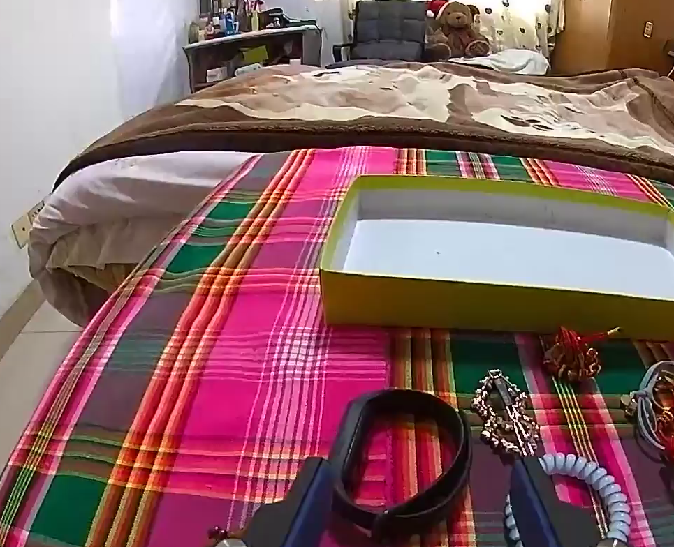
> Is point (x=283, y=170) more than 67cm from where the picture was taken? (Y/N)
N
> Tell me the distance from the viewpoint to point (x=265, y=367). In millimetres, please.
213mm
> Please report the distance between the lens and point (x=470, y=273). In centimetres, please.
26.7cm
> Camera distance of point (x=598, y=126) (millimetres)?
998mm
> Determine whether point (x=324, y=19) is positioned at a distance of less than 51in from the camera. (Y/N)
N
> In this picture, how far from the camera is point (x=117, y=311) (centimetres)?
26.3cm
